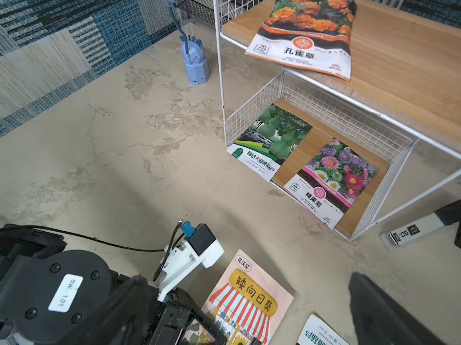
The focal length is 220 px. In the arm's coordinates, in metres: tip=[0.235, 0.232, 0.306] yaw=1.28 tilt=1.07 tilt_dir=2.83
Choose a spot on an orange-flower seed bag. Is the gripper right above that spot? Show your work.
Orange-flower seed bag: at (306, 30)
Spot straight below the gripper: (242, 315)
Offset right in the picture ≈ 0.071 m
Offset up in the picture ≈ 0.268 m
Picture right, in the arm's axes = (cos(yaw), sin(yaw)) = (cos(1.28), sin(1.28)) = (0.287, 0.958)
Picture up, in the arm's axes = (-sin(yaw), cos(yaw)) = (-0.958, 0.287)
Move = offset right · picture right + offset up · picture up = 0.071 · (0.287, 0.958) + 0.268 · (-0.958, 0.287) = (-0.236, 0.145) m
New position = tip + move = (0.235, 0.232) + (-0.236, 0.145) = (-0.001, 0.377) m
Distance to move = √((-0.236)² + 0.145²) = 0.277 m
Lined up (within 0.02 m)? 0.277 ≥ 0.02, so no
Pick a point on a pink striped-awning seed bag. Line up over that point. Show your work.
Pink striped-awning seed bag: at (243, 304)
Spot straight below the gripper: (242, 315)
Offset right in the picture ≈ 0.002 m
Offset up in the picture ≈ 0.012 m
Picture right, in the arm's axes = (cos(yaw), sin(yaw)) = (cos(1.28), sin(1.28)) = (0.287, 0.958)
Picture up, in the arm's axes = (-sin(yaw), cos(yaw)) = (-0.958, 0.287)
Move = offset right · picture right + offset up · picture up = 0.002 · (0.287, 0.958) + 0.012 · (-0.958, 0.287) = (-0.011, 0.005) m
New position = tip + move = (0.235, 0.232) + (-0.011, 0.005) = (0.224, 0.237) m
Distance to move = √((-0.011)² + 0.005²) = 0.012 m
Lined up before moving (within 0.02 m)? 0.012 < 0.02, so yes
